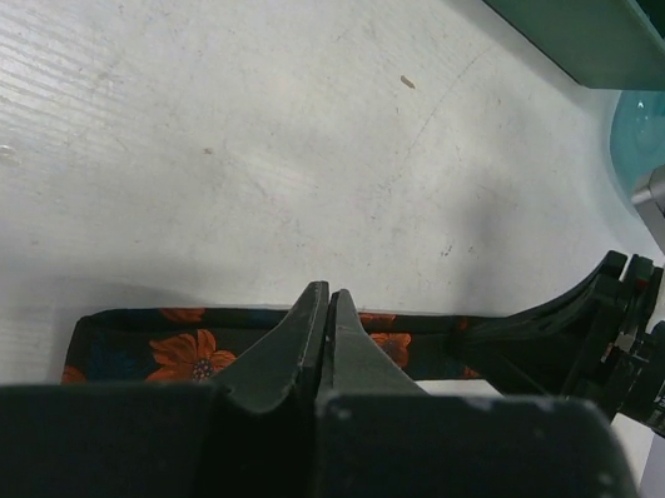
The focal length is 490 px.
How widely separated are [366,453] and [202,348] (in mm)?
174

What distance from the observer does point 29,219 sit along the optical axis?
6.72 inches

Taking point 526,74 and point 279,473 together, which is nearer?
point 279,473

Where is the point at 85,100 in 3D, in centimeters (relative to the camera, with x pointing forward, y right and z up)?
(17.4, -8.7, 5.2)

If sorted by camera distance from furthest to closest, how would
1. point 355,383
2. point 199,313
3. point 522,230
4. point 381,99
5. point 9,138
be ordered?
point 522,230 > point 381,99 > point 199,313 > point 9,138 > point 355,383

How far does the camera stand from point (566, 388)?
0.27 meters

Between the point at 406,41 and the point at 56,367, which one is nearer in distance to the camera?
the point at 56,367

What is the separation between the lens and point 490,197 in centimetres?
34.1

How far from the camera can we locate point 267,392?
7.2 cm

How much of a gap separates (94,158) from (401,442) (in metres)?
0.18

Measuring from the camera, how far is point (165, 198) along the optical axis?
19.9cm

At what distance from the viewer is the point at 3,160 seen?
16.3 centimetres

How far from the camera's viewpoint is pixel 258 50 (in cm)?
21.1

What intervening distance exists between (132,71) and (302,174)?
3.44 inches

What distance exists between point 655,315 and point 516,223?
0.490ft

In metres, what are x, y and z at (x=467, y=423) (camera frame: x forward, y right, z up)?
(0.032, 0.009, -0.011)

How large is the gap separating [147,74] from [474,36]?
0.666ft

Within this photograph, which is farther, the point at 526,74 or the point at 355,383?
the point at 526,74

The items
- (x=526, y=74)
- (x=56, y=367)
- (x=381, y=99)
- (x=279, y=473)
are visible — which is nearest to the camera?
(x=279, y=473)

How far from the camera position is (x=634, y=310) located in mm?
237

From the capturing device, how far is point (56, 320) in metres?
0.18

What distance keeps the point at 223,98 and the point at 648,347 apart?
0.23 metres

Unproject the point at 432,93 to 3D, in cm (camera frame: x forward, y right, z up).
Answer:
(28.4, 5.9, 9.1)
